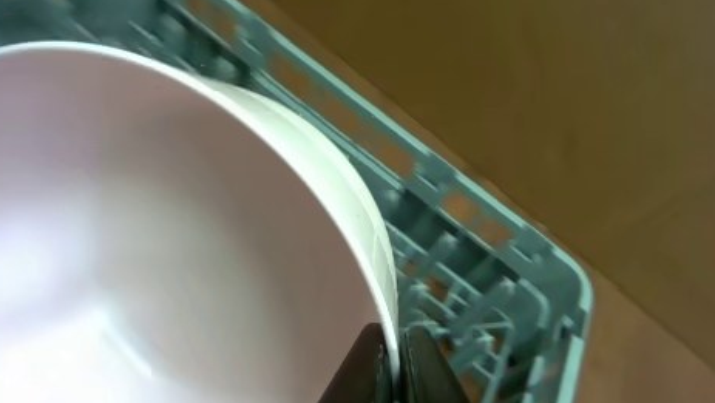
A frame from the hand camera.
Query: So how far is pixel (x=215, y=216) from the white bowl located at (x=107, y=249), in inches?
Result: 1.3 in
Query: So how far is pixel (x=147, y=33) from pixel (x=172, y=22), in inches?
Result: 1.0 in
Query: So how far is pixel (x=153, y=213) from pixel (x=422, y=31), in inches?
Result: 17.1 in
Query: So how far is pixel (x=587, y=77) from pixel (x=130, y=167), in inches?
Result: 16.9 in
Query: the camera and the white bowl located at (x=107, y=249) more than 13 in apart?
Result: nope
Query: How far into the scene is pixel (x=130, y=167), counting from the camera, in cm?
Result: 13.2 cm
